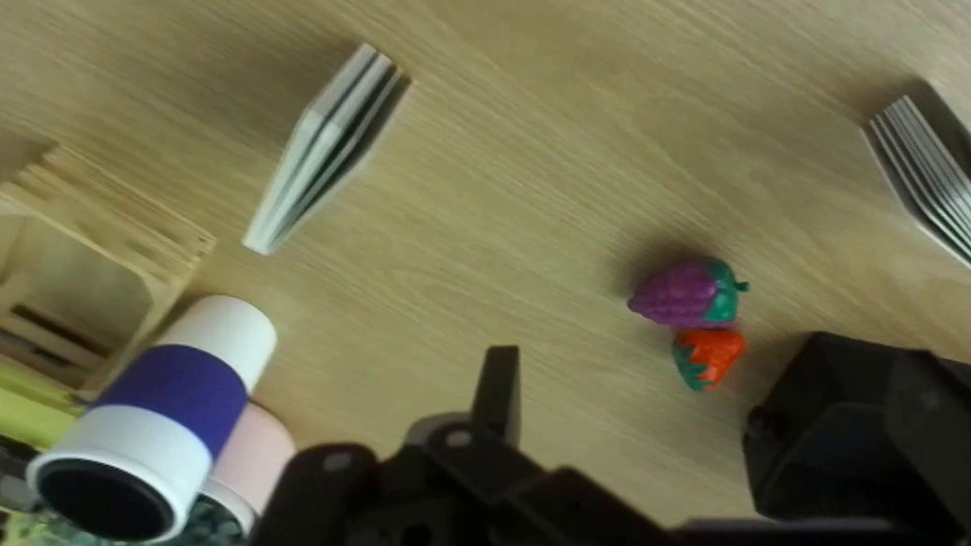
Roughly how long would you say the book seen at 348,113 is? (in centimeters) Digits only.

13.0

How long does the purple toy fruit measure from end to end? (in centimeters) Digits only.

7.1

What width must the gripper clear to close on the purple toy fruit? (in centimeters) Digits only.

4.4

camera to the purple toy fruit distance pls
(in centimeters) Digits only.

43.7

